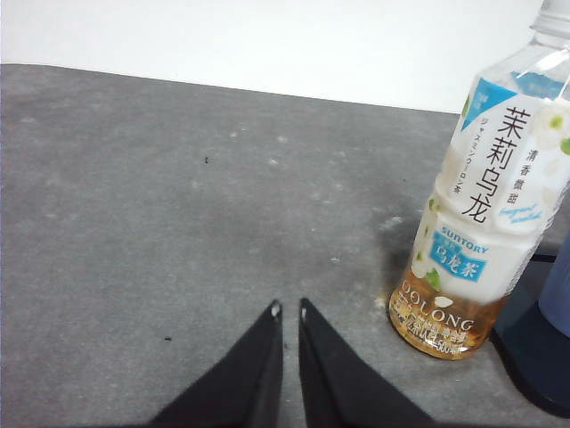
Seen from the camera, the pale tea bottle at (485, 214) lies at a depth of 0.197m.
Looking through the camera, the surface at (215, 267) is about 0.309m away.
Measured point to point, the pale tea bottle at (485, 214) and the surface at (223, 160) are 0.320m apart.
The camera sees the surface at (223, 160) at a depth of 0.459m.
